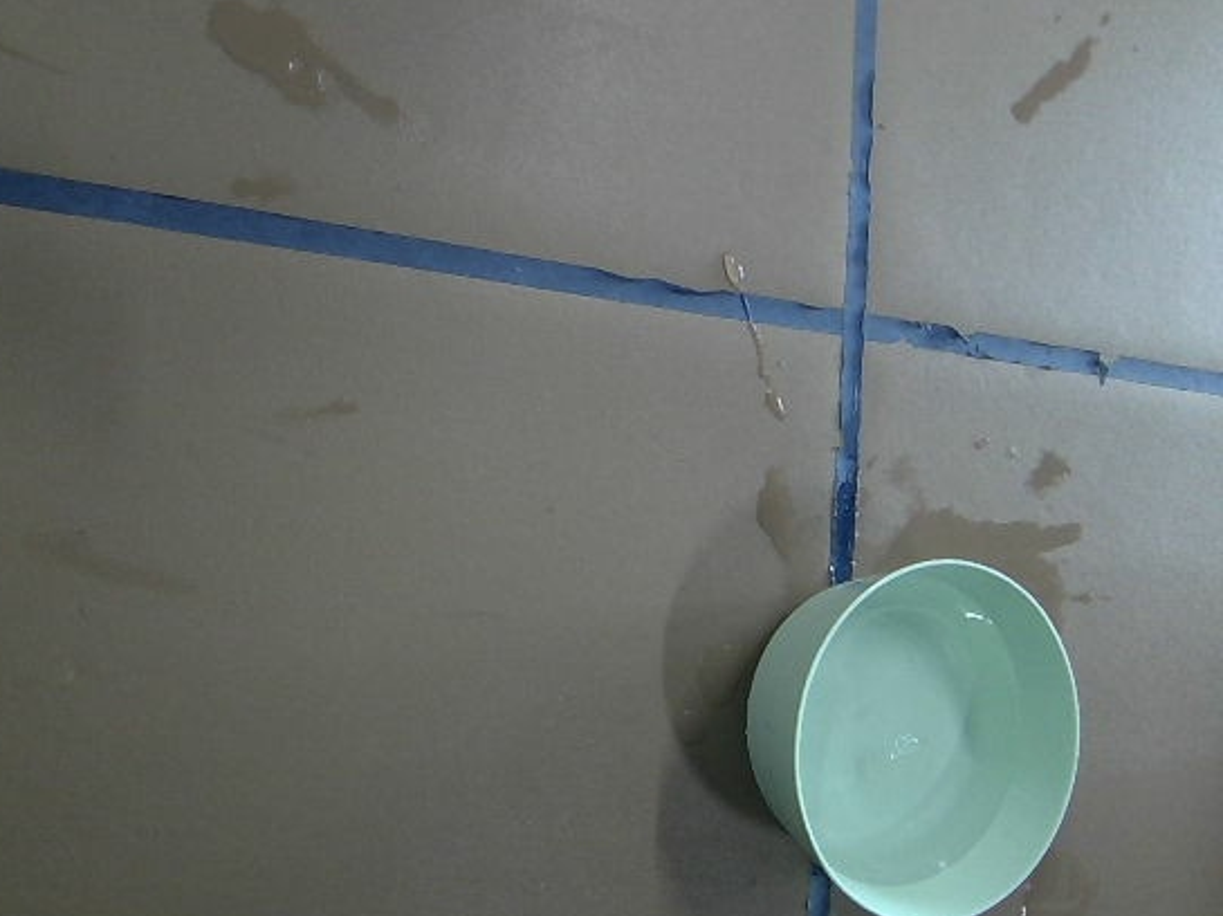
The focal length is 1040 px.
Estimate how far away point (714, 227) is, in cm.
36.9
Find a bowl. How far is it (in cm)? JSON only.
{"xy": [912, 737], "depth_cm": 38.1}
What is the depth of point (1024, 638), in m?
0.369
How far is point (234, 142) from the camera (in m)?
0.311
